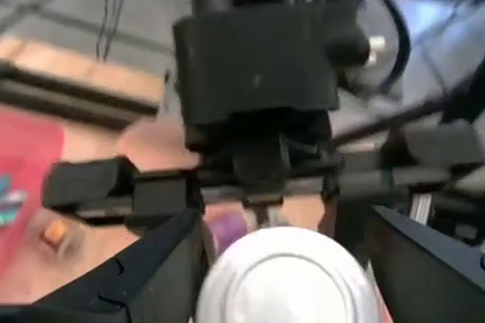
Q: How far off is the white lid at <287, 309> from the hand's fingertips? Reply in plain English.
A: The distance separating the white lid at <287, 309> from the fingertips is 0.026 m.
